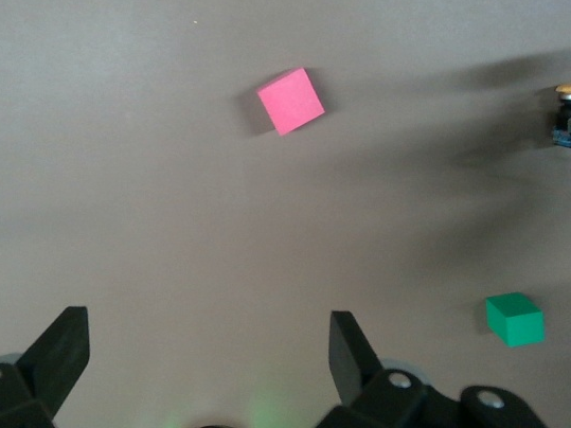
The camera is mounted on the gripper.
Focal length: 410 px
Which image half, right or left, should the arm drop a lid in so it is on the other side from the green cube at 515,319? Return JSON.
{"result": "left"}

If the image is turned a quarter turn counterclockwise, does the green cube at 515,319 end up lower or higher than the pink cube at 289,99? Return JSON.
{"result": "higher"}

